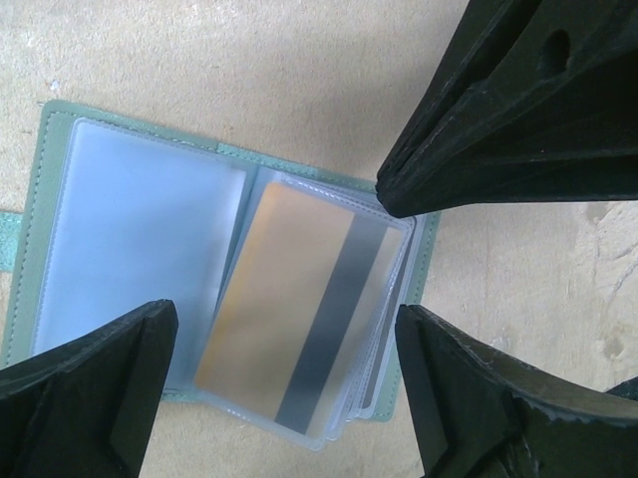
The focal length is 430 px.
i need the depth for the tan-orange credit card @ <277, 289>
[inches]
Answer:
6.3 in
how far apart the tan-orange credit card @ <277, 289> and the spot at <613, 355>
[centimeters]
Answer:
20.5 cm
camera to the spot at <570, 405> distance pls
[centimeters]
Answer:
6.5 cm
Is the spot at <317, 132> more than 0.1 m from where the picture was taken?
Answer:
yep
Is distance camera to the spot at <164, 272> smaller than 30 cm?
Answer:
yep
